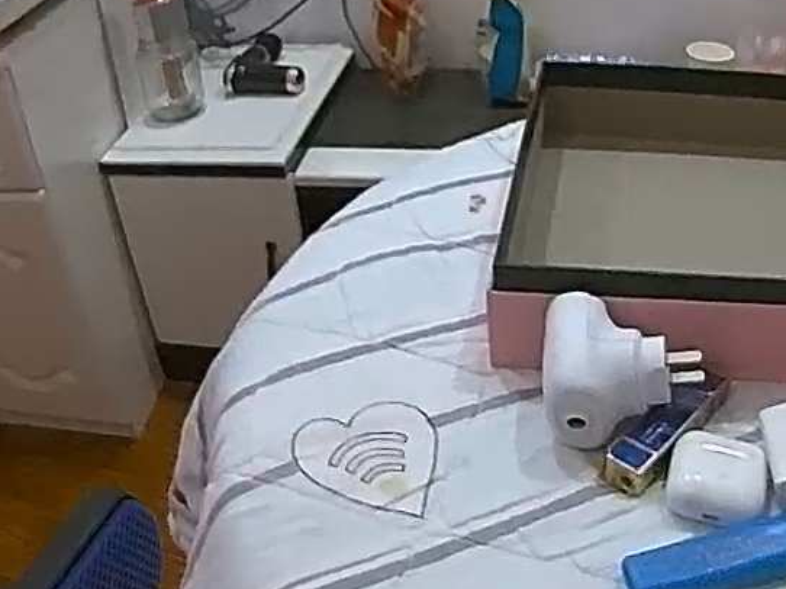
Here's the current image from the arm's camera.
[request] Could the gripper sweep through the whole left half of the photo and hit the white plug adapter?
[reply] No
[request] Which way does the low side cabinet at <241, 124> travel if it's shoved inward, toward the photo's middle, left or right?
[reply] Right
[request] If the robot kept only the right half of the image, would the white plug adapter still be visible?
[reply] Yes
